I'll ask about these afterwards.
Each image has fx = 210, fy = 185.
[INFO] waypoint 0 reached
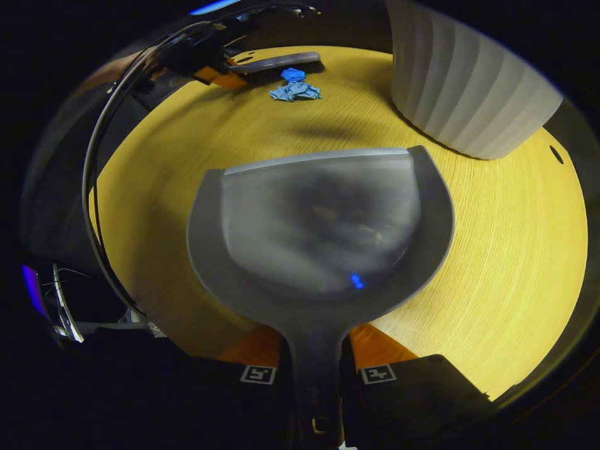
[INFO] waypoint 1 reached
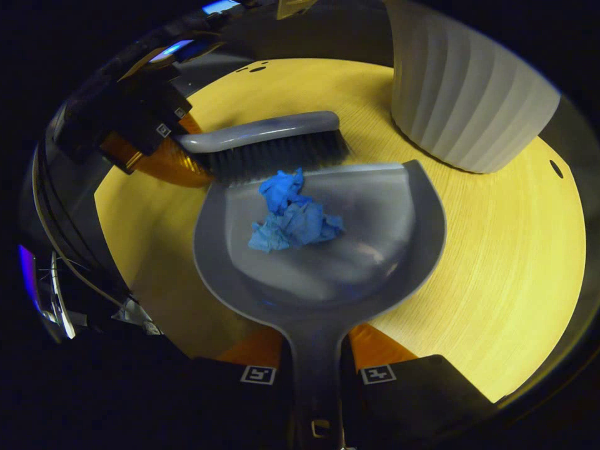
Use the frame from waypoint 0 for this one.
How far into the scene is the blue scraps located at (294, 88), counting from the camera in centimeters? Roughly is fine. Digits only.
20
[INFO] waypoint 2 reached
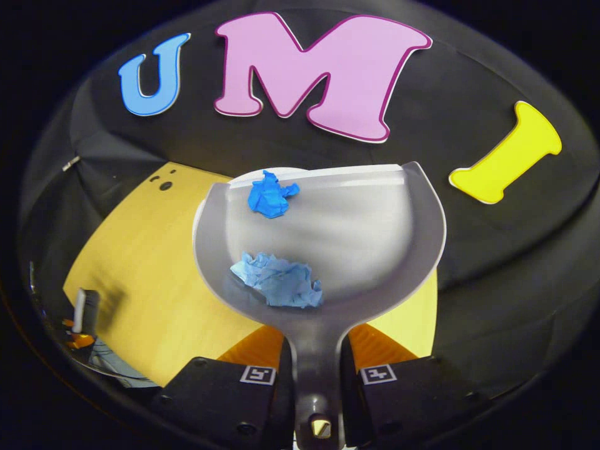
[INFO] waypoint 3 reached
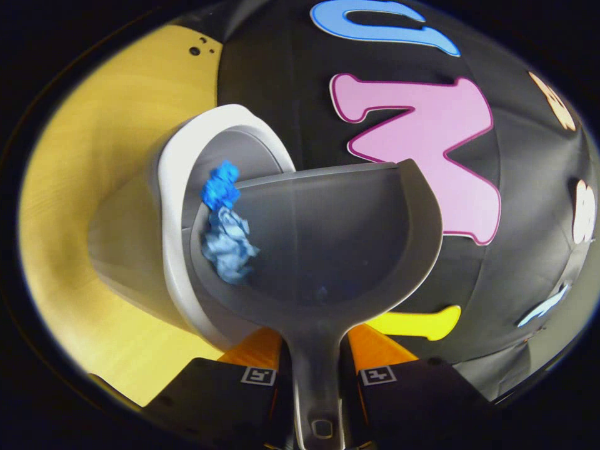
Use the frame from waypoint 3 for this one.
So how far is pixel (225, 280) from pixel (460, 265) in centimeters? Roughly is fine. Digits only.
43
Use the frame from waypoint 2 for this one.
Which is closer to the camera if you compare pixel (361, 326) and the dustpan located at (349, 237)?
pixel (361, 326)
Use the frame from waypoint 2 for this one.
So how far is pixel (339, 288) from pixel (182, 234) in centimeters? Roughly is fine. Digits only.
44
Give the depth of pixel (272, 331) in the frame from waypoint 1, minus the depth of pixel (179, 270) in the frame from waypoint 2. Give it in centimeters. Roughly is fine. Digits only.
-27
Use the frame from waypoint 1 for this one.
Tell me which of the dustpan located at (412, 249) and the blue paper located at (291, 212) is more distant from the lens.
blue paper
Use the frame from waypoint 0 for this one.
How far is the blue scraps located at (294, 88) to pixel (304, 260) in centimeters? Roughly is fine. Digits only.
23
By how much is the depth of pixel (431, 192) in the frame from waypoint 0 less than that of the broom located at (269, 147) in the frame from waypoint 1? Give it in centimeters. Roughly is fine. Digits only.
3
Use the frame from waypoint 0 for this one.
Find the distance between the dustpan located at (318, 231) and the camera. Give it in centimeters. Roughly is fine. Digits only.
15
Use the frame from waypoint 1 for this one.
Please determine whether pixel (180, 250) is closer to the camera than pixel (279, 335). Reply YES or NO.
NO
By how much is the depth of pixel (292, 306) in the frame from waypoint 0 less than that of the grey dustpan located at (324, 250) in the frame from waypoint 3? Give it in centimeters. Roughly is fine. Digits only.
4
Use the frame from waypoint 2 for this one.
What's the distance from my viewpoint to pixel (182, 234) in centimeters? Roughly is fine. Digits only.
45
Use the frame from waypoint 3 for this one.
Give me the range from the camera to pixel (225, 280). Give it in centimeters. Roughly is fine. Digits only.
16
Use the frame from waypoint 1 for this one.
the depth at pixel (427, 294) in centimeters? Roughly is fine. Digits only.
12
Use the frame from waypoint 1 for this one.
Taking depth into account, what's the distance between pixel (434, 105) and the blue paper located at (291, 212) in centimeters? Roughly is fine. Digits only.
16
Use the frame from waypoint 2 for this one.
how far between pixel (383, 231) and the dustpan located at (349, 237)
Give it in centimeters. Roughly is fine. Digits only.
3
